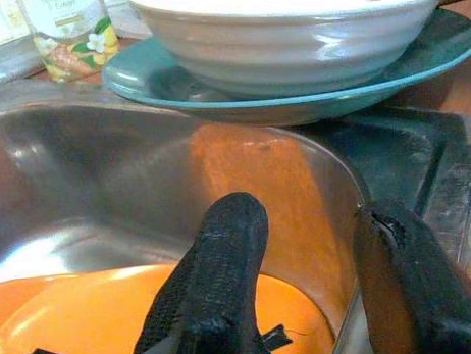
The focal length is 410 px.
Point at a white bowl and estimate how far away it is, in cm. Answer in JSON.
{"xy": [285, 28], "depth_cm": 16.5}
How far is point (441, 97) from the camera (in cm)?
26.2
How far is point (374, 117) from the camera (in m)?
0.245
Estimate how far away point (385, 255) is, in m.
0.077
